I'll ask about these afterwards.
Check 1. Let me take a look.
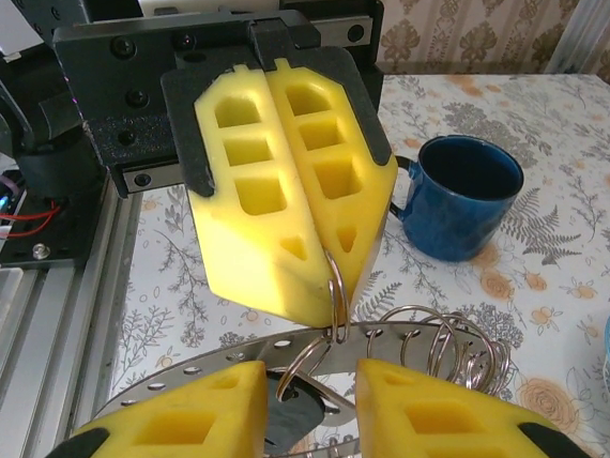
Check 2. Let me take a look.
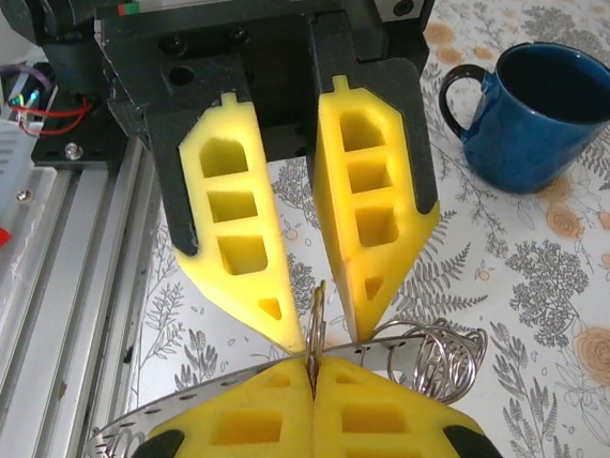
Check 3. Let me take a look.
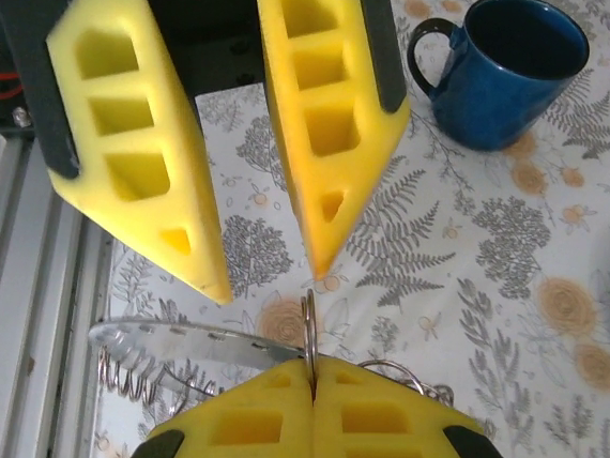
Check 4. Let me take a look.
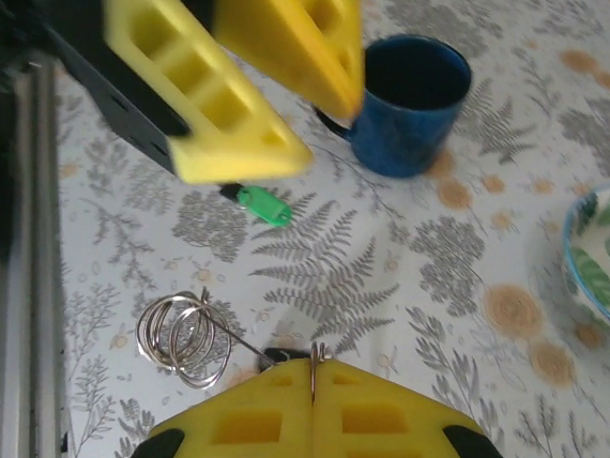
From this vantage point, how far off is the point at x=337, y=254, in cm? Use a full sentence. The point at x=337, y=254 is at a depth of 32.7 centimetres.
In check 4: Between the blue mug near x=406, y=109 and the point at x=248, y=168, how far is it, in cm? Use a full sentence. The distance of the point at x=248, y=168 from the blue mug near x=406, y=109 is about 21.1 centimetres.
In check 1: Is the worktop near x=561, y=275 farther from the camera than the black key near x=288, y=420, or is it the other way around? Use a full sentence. Of the worktop near x=561, y=275 and the black key near x=288, y=420, the one with the larger depth is the worktop.
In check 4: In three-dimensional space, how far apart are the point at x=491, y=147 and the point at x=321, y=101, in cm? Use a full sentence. The straight-line distance between the point at x=491, y=147 and the point at x=321, y=101 is 30.8 centimetres.
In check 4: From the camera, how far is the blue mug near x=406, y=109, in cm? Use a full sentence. Seen from the camera, the blue mug near x=406, y=109 lies at a depth of 29.0 centimetres.
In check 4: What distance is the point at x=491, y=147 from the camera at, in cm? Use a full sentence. The distance from the camera to the point at x=491, y=147 comes out to 38.6 centimetres.
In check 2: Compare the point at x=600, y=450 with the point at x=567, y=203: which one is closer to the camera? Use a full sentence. Of the two, the point at x=600, y=450 and the point at x=567, y=203, the one nearest the camera is the point at x=600, y=450.
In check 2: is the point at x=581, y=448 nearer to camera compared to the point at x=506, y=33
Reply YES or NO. YES
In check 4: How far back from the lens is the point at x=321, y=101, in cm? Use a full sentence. The picture puts the point at x=321, y=101 at a depth of 13.2 centimetres.
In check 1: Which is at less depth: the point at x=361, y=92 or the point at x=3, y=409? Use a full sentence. Of the point at x=361, y=92 and the point at x=3, y=409, the camera is closer to the point at x=361, y=92.
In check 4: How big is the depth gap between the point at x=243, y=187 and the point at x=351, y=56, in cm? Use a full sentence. The difference in camera distance, the point at x=243, y=187 minus the point at x=351, y=56, is 23.2 centimetres.
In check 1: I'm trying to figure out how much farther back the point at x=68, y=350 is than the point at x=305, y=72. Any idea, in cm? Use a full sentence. From the viewpoint, the point at x=68, y=350 is farther than the point at x=305, y=72 by approximately 20.1 centimetres.
